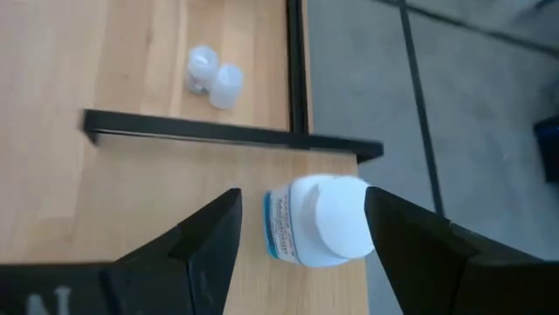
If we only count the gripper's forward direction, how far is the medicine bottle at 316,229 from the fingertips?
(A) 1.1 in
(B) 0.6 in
B
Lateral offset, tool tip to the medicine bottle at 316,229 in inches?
0.3 in to the right
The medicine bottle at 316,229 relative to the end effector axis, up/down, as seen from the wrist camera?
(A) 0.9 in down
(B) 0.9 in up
A
